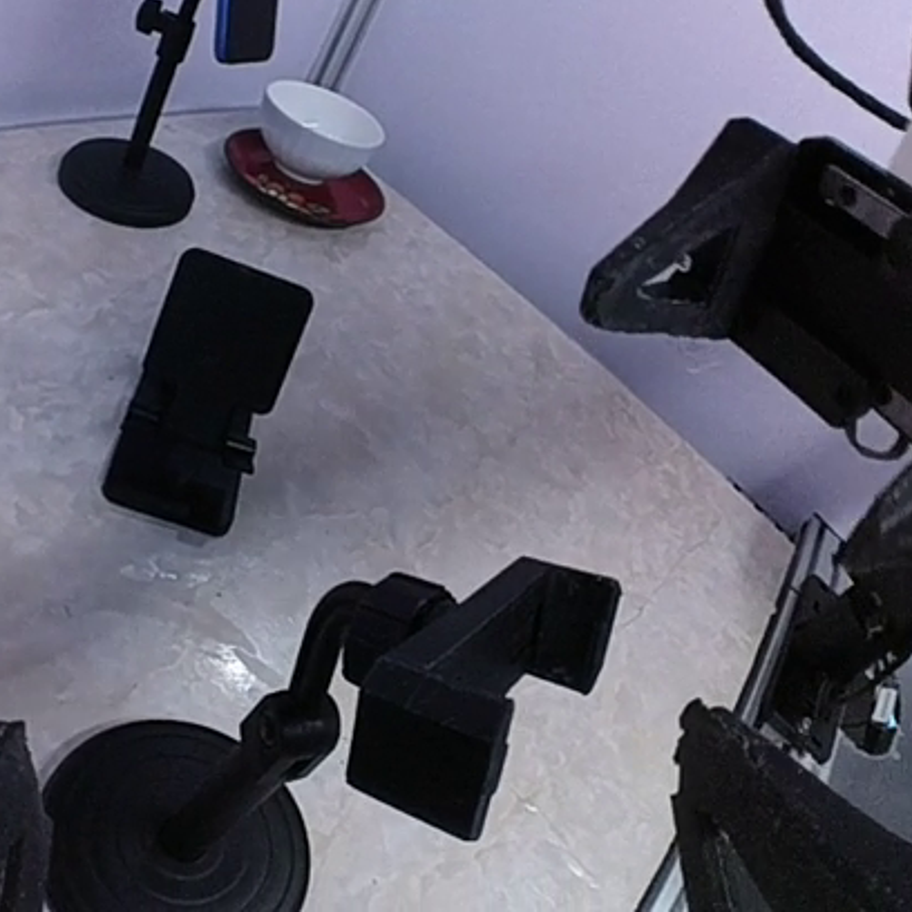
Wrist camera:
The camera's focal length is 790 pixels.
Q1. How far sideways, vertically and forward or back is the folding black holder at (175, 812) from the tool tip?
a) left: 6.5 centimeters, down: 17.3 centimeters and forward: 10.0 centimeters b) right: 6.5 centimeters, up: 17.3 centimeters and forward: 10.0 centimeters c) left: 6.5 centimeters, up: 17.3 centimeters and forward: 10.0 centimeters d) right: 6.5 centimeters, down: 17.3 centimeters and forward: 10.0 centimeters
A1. a

